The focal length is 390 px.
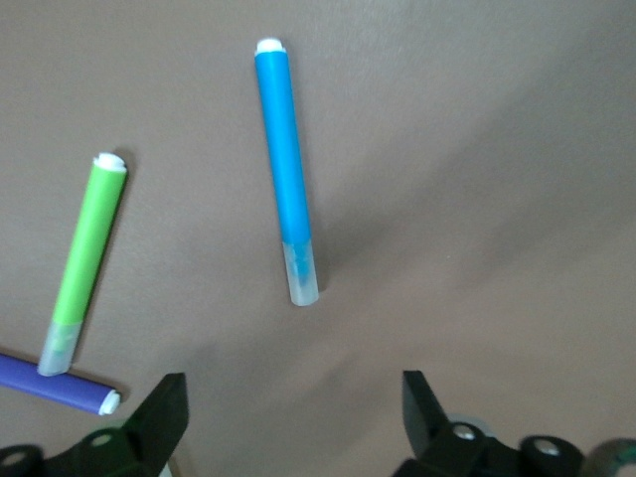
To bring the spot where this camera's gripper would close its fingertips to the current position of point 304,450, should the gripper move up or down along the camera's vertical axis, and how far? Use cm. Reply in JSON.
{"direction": "down", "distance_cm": 7.5}

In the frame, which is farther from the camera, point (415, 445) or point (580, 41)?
point (580, 41)

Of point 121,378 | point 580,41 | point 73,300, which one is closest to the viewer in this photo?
point 580,41

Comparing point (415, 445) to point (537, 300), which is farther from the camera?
point (537, 300)

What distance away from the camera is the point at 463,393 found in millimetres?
235

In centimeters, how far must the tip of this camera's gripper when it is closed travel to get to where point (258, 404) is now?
8.9

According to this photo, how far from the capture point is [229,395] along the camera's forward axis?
0.236 metres

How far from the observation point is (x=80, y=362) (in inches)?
9.05

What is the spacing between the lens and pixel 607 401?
236 millimetres

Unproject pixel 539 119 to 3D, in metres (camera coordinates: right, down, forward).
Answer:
(0.112, -0.062, 0.196)

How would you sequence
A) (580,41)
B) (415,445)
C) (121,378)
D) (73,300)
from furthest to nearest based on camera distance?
(121,378), (73,300), (580,41), (415,445)

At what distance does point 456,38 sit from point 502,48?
0.023 metres

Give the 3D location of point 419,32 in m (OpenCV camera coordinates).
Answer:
(0.049, -0.102, 0.187)

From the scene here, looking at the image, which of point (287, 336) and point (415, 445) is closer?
point (415, 445)

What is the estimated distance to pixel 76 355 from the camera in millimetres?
229

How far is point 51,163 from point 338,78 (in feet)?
0.516

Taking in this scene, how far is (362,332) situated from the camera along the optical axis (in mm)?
225

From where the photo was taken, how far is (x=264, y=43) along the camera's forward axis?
17.7 cm

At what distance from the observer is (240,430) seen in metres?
0.242

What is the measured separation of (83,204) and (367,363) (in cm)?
17.9

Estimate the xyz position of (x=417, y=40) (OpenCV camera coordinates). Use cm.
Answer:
(4.8, -9.8, 18.8)

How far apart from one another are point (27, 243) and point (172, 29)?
14.2 cm

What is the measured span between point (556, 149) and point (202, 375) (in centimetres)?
23.7

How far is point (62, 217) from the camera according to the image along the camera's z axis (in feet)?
0.684

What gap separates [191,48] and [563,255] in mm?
227

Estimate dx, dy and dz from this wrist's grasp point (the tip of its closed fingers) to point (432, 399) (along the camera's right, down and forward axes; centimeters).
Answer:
(4.7, -0.8, -3.9)

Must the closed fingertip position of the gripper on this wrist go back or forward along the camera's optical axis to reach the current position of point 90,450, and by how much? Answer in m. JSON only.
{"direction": "back", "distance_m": 0.064}
